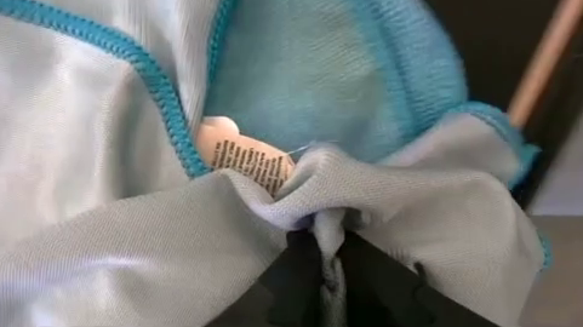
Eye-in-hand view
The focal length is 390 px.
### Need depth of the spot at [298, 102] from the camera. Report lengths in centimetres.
Maybe 12.1 centimetres.

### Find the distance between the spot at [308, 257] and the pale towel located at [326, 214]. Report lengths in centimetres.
It's about 1.6 centimetres.

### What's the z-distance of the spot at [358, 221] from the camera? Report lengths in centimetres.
Roughly 10.2 centimetres.

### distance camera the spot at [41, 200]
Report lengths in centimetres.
Around 12.1 centimetres.

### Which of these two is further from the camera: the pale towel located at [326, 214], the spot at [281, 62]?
The spot at [281, 62] lies farther out.

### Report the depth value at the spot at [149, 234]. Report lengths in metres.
That's 0.106 metres.

